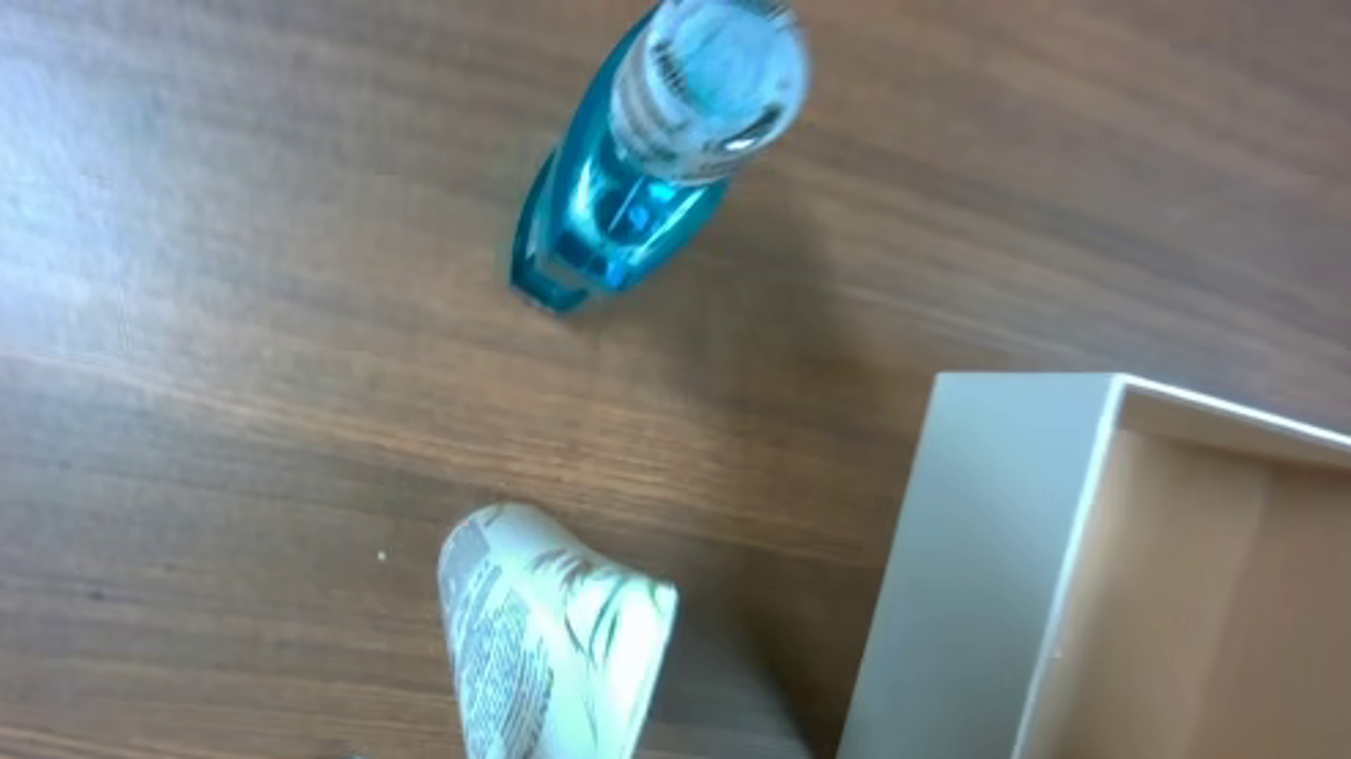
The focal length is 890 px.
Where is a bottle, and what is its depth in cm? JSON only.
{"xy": [689, 105], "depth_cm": 16.0}
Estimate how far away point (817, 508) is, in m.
0.367
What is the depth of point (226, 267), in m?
0.307
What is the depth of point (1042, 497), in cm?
29.2
